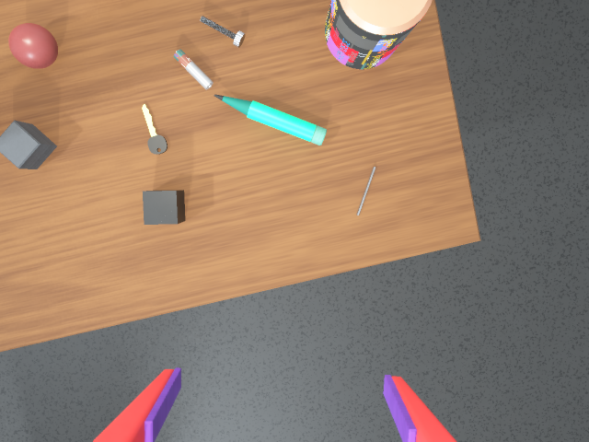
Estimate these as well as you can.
point <438, 203> depth value (centimeters)	44
farther item, the key at <155, 138> vs the can at <370, 29>	key
the battery at <192, 69> camera range (centimeters)	42
camera depth of the marker at <277, 119> (centimeters)	42
measured depth of the bolt at <224, 30> (centimeters)	41
